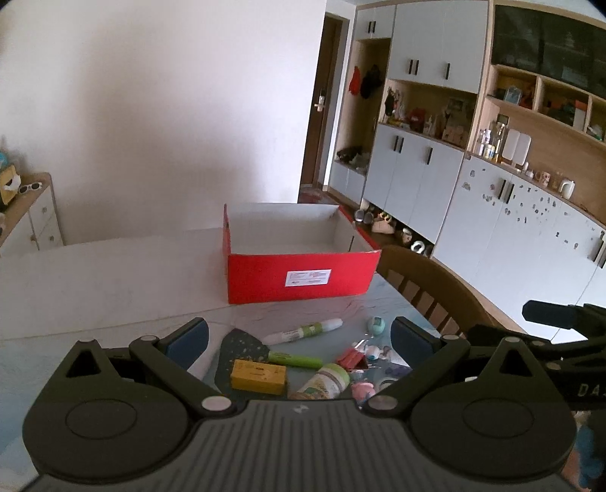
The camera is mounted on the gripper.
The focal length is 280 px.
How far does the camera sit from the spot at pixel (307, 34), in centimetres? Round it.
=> 107 centimetres.
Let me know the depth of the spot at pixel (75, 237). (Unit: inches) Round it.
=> 42 inches.
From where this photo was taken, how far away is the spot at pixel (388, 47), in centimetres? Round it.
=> 233 centimetres.
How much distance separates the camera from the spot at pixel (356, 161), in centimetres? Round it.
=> 290 centimetres.
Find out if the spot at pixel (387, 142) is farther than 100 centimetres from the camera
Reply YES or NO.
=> YES.
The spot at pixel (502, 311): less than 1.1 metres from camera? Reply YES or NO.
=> NO.
